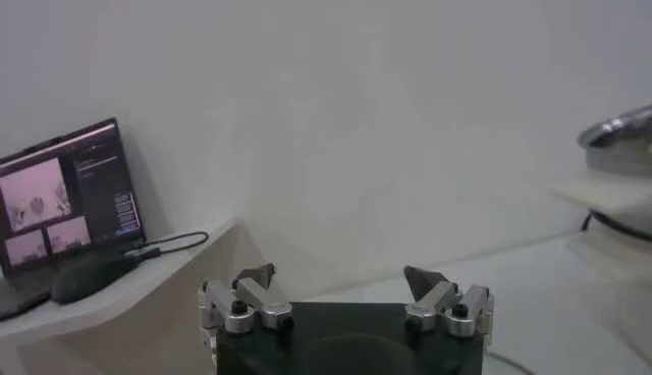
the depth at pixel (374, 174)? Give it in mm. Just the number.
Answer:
625
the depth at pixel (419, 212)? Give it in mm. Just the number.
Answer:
623
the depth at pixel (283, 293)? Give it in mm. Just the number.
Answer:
695
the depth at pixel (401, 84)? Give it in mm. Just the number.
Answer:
593
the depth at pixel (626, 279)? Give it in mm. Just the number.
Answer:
252
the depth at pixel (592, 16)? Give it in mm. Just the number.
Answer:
531
